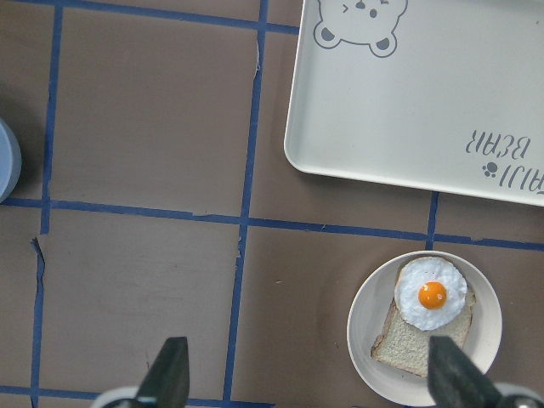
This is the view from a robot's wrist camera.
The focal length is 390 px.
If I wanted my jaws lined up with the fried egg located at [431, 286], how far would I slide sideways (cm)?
17.6 centimeters right

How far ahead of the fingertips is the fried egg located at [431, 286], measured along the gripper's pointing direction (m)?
0.315 meters

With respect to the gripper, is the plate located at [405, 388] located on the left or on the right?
right

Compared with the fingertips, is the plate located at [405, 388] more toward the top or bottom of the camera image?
bottom

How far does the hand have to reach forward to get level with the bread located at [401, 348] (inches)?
12.7 inches

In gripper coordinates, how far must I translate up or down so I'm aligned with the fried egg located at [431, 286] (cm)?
7.7 centimeters down

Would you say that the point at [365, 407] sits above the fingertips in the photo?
no

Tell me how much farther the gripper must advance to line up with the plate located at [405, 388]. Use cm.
32.7 centimeters

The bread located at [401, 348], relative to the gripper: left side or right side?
right

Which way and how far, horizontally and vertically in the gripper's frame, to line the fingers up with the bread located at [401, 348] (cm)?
14.5 centimeters right and 15.9 centimeters down

